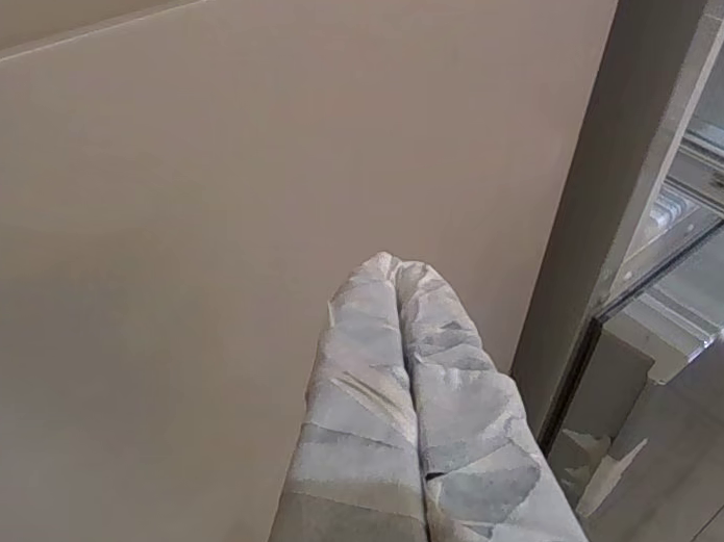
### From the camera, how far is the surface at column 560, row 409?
53.3 cm

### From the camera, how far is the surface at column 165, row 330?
24.7 cm

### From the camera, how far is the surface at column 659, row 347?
45.3 cm

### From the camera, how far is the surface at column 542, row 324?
48.4 cm

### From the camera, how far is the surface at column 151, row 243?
22.5 cm

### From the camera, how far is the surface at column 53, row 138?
18.6 cm

